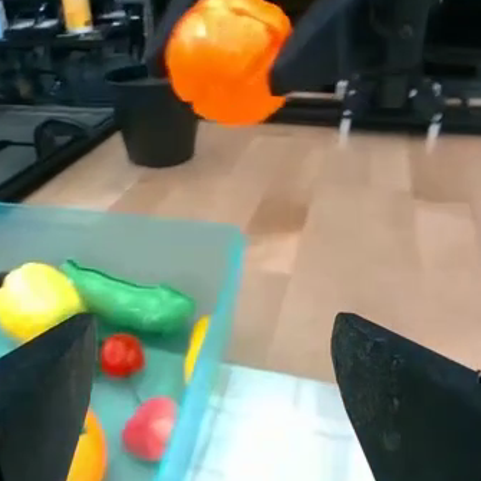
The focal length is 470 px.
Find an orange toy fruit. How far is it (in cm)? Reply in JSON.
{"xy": [230, 35], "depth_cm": 16.4}
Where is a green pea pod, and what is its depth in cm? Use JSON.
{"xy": [147, 309], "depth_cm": 28.4}
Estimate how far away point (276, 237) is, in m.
0.40
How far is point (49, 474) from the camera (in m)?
0.08
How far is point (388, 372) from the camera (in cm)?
8.1
